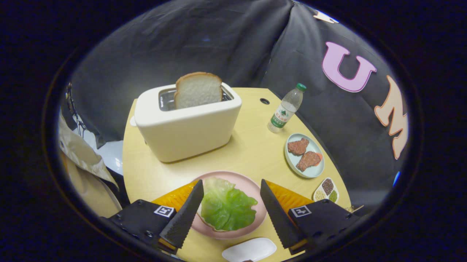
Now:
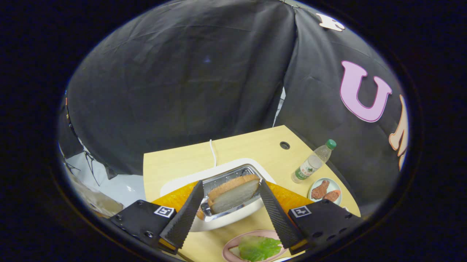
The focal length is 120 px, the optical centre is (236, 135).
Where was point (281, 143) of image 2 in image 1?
[262, 99]
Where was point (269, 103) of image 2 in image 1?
[256, 69]
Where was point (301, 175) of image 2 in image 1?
[276, 120]
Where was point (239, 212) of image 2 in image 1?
[201, 110]
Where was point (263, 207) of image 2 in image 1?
[236, 145]
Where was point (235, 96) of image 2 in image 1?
[223, 60]
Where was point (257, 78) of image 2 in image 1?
[246, 47]
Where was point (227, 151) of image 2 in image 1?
hidden
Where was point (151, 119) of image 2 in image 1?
[147, 78]
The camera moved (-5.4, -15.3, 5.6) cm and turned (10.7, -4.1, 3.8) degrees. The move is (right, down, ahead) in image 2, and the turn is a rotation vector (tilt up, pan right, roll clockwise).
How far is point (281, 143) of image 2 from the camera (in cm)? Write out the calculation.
Same point in image 1: (262, 99)
Lens distortion: too large to triangulate
Estimated depth ≈ 55.8 cm
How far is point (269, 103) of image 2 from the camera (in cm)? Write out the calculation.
Same point in image 1: (256, 69)
Lens distortion: too large to triangulate
Estimated depth ≈ 73.8 cm
